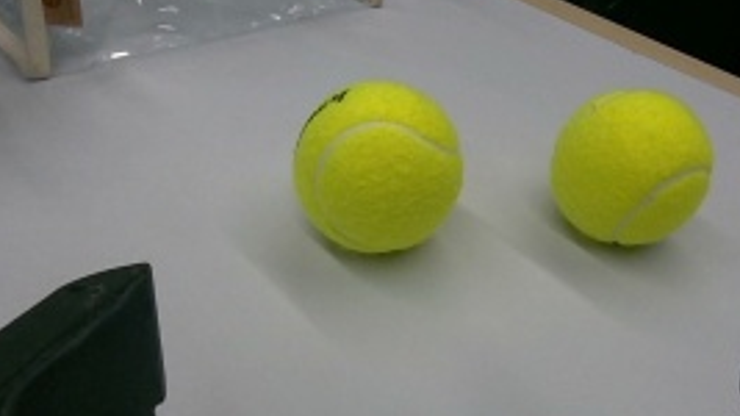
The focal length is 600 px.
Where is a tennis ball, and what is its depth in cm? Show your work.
Position in the image: (378, 165)
Edges: (378, 81), (378, 250)
Apparent span = 250 - 81 = 169 px
Real span ≈ 6.2 cm
Depth = focal length · real span / apparent span = 600 · 6.2 / 169 = 22.0 cm
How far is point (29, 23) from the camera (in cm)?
30.4
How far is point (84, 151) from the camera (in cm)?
28.0
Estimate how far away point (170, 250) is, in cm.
23.9
